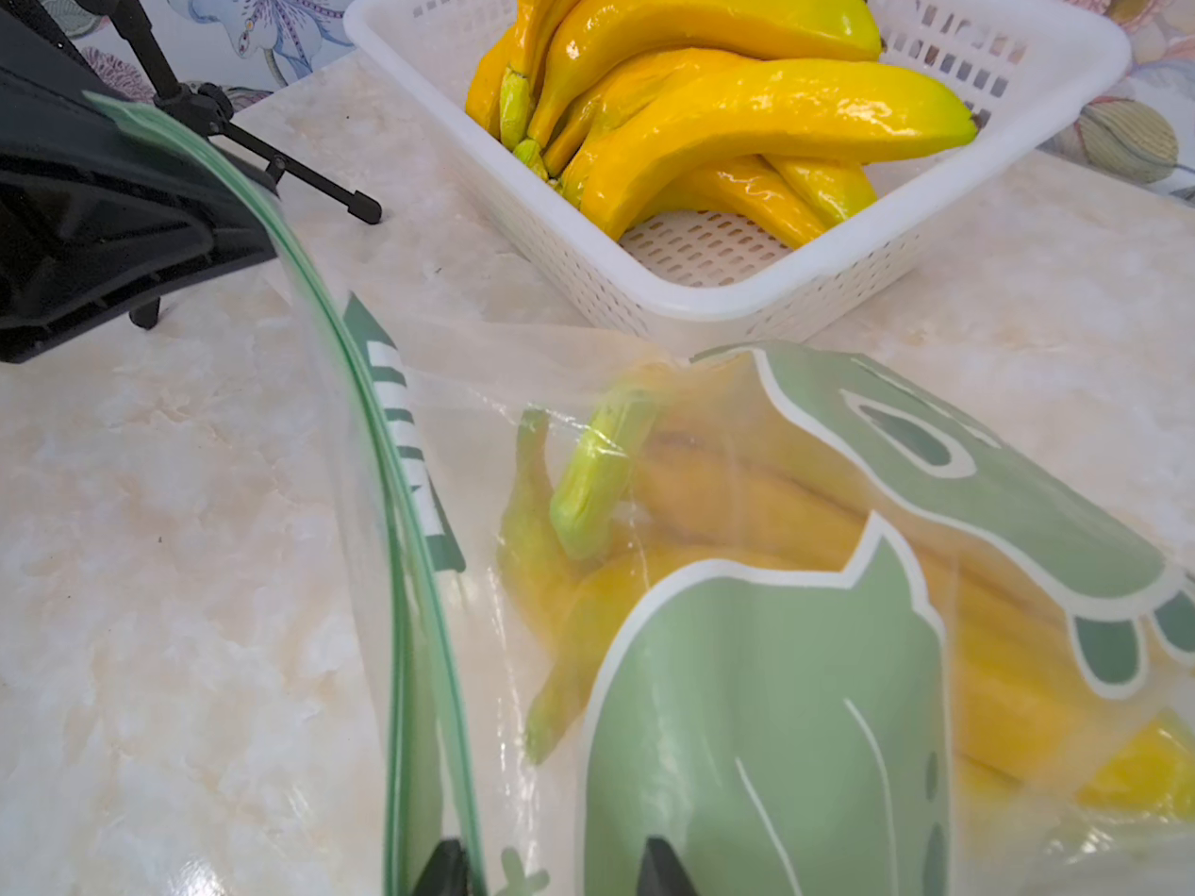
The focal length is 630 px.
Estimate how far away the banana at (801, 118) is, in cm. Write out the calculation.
Actual size ≈ 15.9 cm
Opposite edges: (586, 177), (938, 82)
Apparent size = √((938 - 586)² + (177 - 82)²) = 365 px
Depth = focal length · actual size / apparent size = 630 · 15.9 / 365 = 27.4 cm
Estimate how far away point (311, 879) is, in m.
0.25
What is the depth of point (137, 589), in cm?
32.2
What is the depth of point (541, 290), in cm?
39.6
